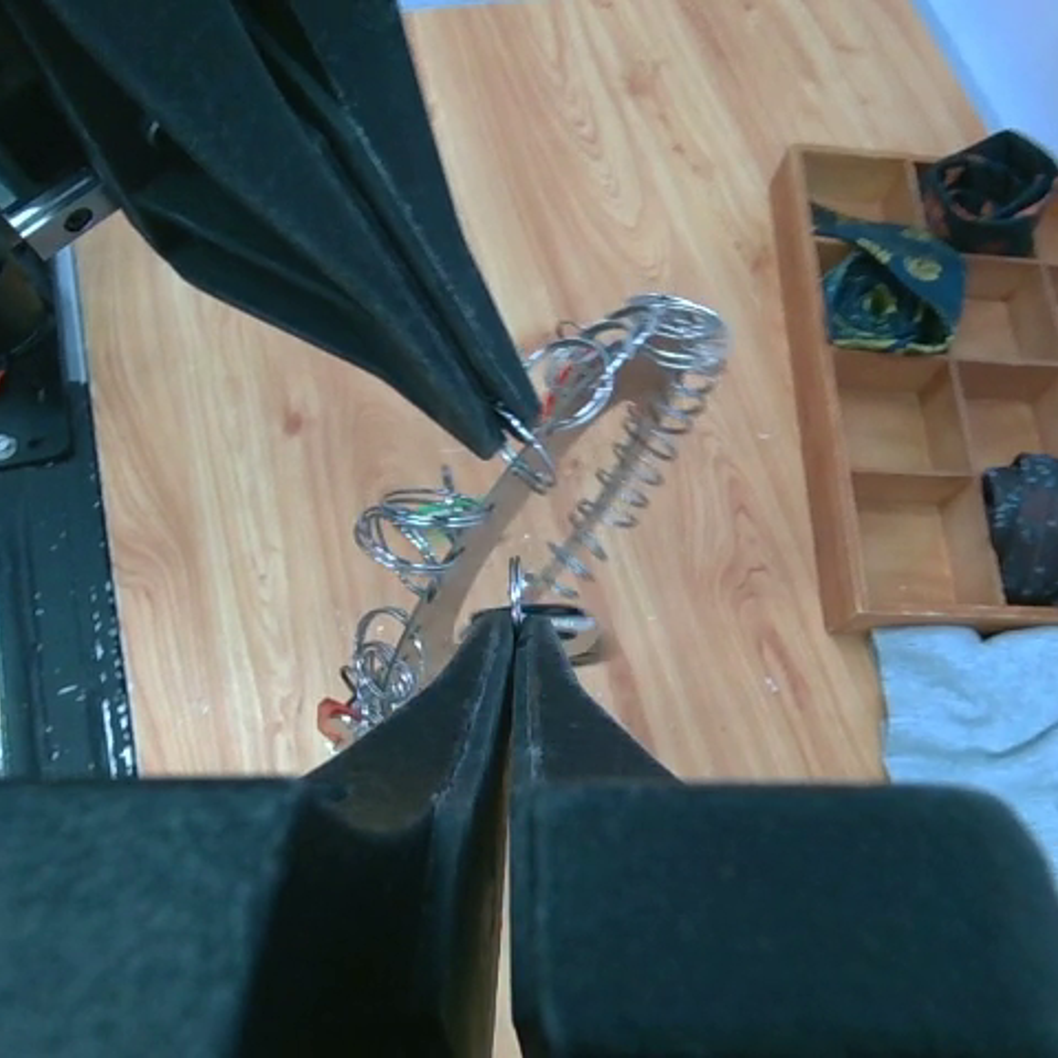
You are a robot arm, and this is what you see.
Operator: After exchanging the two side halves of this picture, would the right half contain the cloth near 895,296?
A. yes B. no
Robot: B
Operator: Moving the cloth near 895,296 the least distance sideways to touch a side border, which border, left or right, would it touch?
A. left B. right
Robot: B
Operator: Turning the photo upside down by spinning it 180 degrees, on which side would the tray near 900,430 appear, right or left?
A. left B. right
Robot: A
